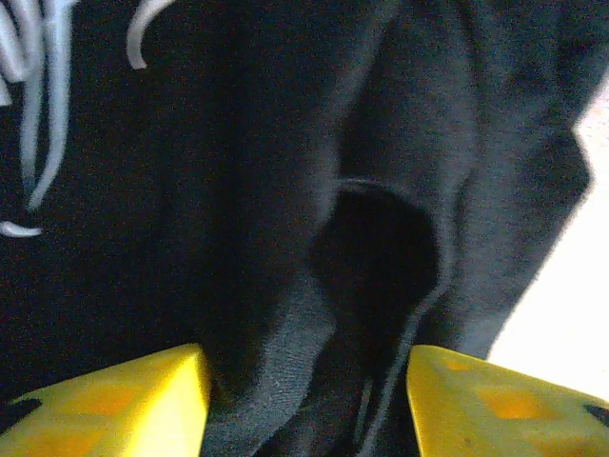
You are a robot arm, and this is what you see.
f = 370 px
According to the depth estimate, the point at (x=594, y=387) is 19.8 cm from the camera.
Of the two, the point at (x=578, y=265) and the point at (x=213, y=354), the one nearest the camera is the point at (x=213, y=354).
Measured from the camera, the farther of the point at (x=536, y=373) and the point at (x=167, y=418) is the point at (x=536, y=373).
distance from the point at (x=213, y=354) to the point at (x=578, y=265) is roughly 20.4 cm
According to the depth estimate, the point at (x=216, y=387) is 9.0 cm from the camera.
